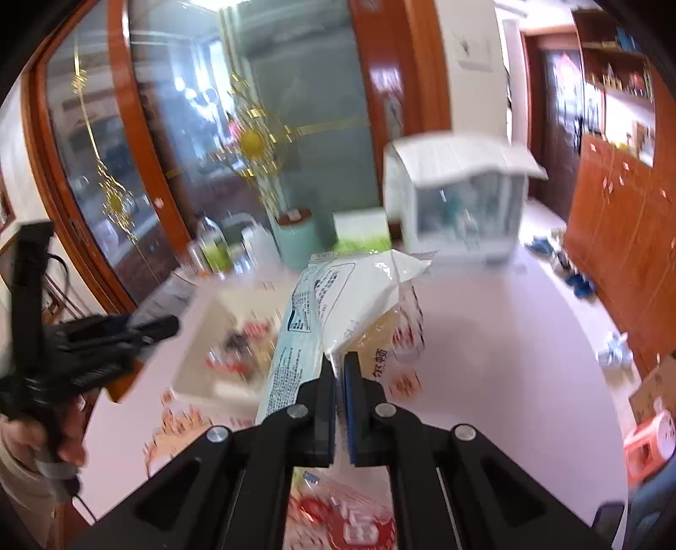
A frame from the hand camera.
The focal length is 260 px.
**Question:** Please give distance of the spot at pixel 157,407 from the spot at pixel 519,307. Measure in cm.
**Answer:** around 78.3 centimeters

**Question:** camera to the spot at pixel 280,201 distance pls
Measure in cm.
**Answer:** around 66.8 centimeters

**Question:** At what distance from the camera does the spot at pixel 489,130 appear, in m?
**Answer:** around 0.457 meters

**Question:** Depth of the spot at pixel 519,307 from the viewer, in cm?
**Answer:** around 44.5 centimeters

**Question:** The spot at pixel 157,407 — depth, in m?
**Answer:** around 0.397 meters

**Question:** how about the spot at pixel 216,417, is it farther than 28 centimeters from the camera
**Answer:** yes

